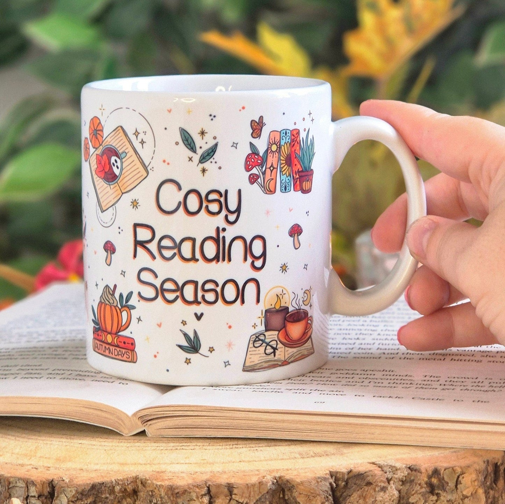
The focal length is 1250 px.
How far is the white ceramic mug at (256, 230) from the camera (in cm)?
37.3
